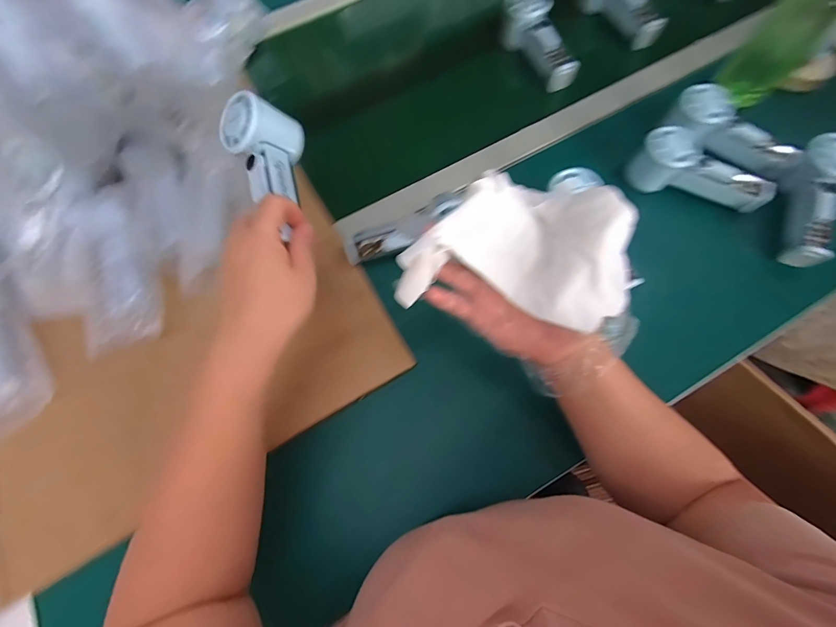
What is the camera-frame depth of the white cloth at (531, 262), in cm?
26.4
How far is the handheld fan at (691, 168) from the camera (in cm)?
46.0
